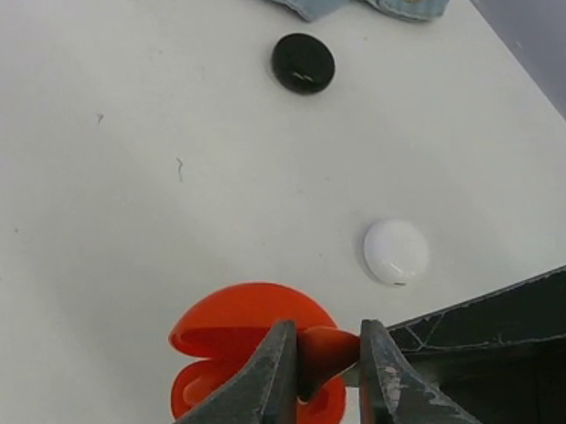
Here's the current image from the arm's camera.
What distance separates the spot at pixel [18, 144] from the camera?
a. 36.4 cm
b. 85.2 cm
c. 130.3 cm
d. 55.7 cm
a

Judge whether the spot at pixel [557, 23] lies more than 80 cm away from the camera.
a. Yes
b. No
b

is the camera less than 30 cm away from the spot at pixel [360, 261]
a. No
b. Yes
a

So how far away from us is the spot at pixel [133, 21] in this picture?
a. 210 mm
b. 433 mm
b

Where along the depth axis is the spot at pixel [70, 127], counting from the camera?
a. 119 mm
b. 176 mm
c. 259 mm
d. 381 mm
d

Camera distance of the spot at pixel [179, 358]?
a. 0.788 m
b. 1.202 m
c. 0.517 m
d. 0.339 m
d

